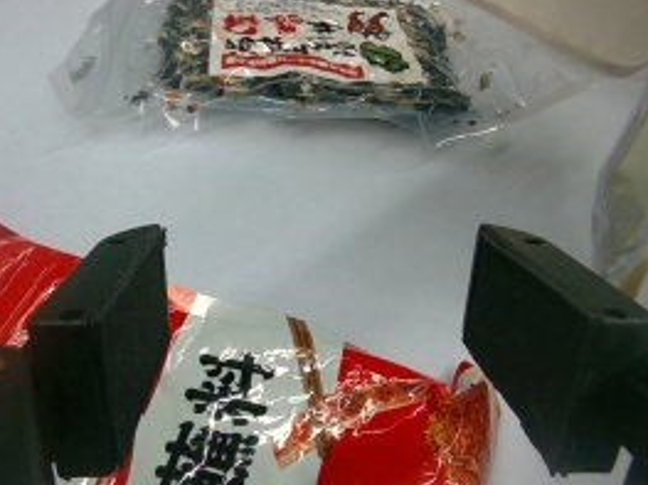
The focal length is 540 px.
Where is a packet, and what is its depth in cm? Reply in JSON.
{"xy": [395, 60], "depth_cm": 30.5}
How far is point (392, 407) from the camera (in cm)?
16.6
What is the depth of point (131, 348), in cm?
8.6
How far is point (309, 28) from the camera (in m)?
0.319
